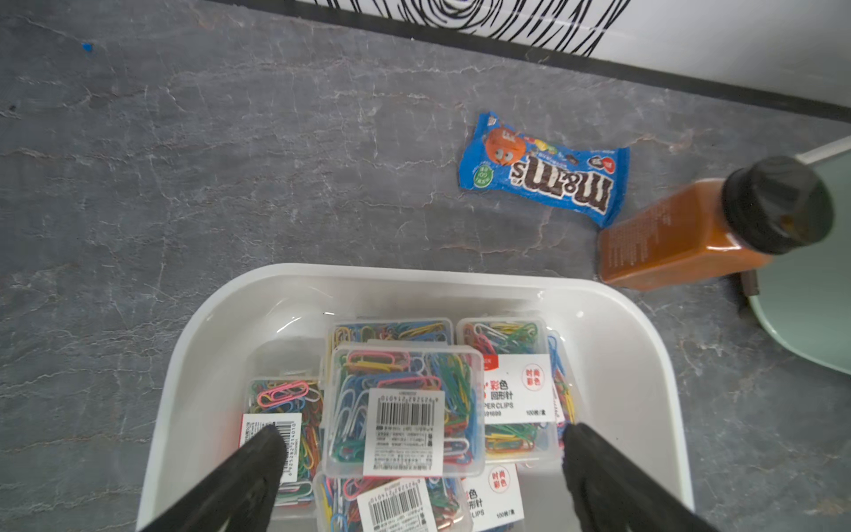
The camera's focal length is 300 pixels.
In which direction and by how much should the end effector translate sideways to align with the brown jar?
Right by 15.0 centimetres.
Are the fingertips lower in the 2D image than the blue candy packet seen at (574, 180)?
Yes.
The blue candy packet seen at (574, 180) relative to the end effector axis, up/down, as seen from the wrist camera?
Up by 4.3 centimetres.
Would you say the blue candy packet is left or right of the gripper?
Right.
